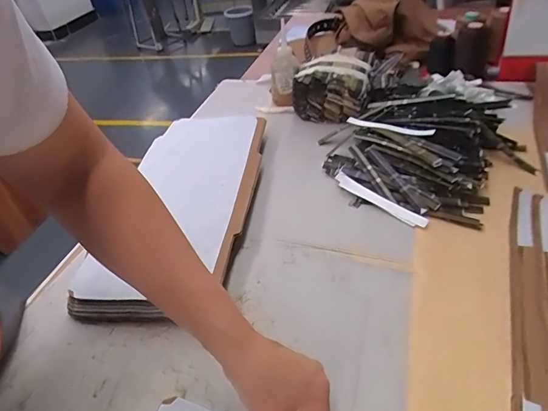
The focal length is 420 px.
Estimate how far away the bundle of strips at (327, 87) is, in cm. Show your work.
Opposite edges: (292, 86), (371, 86)
Actual span ≈ 15.8 cm
Span in the image = 371 - 292 = 79 px
Distance = focal length * actual span / span in the image = 420 * 15.8 / 79 = 84.0 cm
